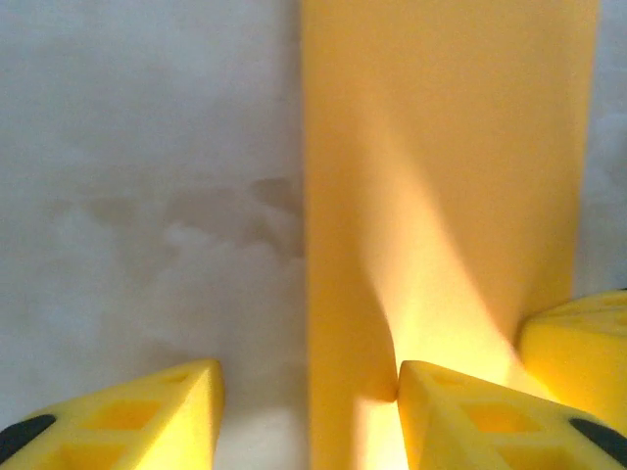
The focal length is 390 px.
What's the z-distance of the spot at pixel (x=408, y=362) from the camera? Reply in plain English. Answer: Roughly 3 inches.
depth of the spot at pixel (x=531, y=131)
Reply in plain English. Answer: Somewhere near 4 inches.
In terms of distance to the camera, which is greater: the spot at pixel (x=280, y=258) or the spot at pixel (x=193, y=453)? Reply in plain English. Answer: The spot at pixel (x=280, y=258), it's more distant.
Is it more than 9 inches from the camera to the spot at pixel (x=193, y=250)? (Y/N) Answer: N.
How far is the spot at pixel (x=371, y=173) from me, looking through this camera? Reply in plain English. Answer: Maybe 4 inches.
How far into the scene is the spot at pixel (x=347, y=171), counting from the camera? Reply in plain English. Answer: Its depth is about 4 inches.
